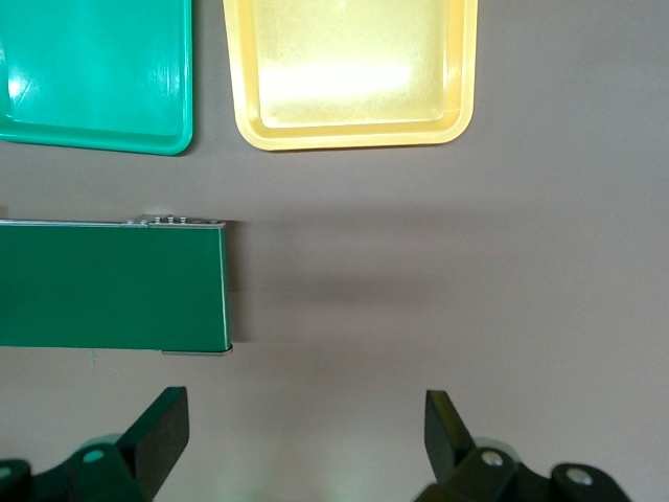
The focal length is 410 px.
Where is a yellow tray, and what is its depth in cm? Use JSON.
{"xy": [332, 73], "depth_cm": 46.2}
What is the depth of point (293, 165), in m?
0.490
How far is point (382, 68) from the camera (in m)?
0.459
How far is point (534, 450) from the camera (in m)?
0.593
